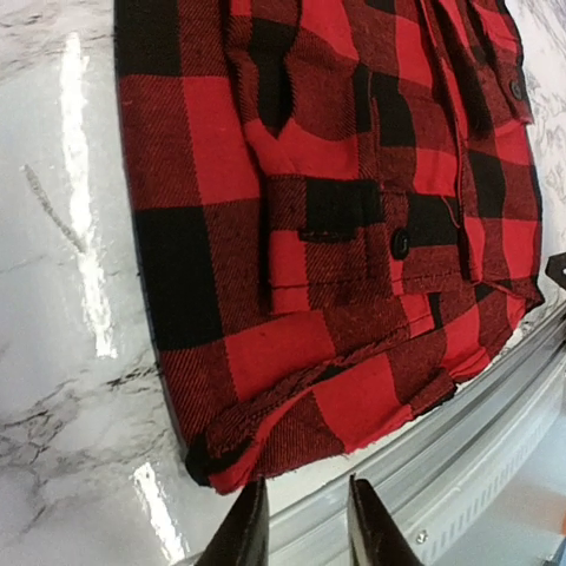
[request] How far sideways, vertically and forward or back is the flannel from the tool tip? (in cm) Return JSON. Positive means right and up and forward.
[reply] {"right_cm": 0.8, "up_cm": 7.1, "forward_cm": 6.4}
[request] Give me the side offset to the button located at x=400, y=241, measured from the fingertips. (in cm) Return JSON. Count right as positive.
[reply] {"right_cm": 3.5}
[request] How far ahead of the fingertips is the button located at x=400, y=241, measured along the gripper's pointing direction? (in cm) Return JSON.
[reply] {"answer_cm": 7.8}
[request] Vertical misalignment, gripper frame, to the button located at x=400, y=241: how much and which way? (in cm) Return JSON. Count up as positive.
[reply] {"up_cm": 4.3}
